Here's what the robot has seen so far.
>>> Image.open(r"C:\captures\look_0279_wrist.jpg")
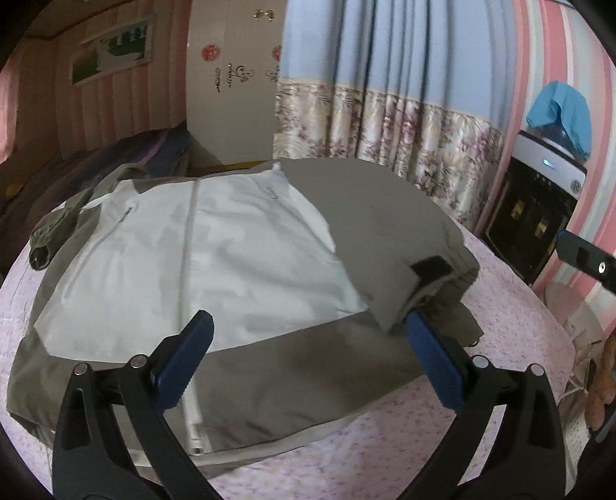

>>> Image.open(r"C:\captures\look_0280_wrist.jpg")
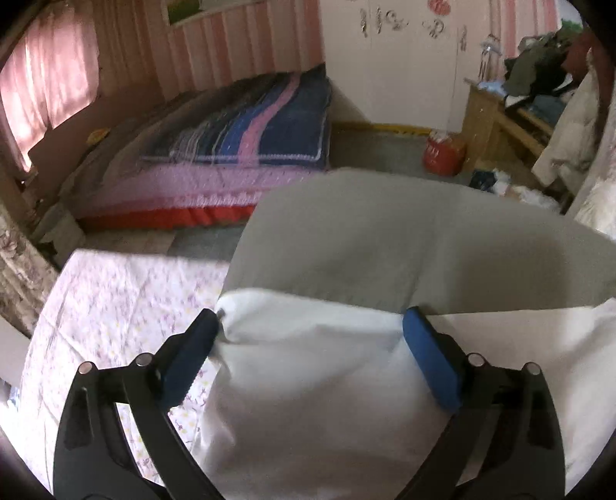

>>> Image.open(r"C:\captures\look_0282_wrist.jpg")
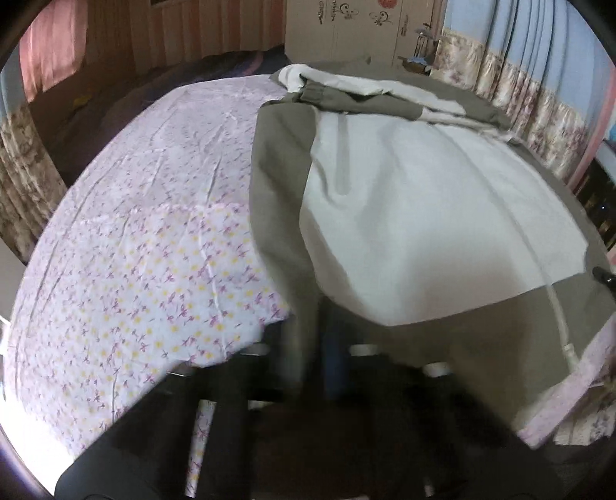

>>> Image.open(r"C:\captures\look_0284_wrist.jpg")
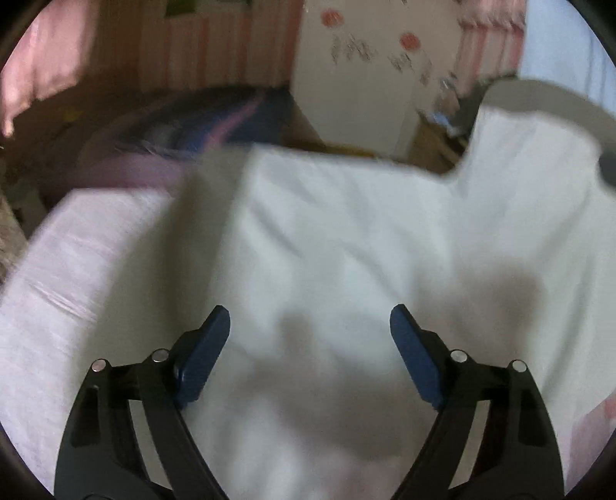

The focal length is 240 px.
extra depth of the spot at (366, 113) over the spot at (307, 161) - 177.7 centimeters
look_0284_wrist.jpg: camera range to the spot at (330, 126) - 215.9 centimeters
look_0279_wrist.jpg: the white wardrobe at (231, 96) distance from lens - 205.8 centimeters
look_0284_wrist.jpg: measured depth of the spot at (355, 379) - 14.7 centimeters
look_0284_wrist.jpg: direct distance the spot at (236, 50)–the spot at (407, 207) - 295.3 centimeters
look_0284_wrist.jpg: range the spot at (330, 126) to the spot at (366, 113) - 39.2 centimeters
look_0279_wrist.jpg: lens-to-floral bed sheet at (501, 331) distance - 21.5 centimeters
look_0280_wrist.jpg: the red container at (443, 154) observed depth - 139.1 centimeters
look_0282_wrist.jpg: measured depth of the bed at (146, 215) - 16.3 centimeters
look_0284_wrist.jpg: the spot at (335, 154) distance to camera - 236.7 centimeters
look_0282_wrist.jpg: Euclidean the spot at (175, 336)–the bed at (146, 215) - 11.1 centimeters
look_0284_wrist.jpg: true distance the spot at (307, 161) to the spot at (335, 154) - 229.6 centimeters
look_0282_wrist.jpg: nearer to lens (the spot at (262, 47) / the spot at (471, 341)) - the spot at (471, 341)
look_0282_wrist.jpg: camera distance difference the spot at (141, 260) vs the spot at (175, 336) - 2.7 centimeters
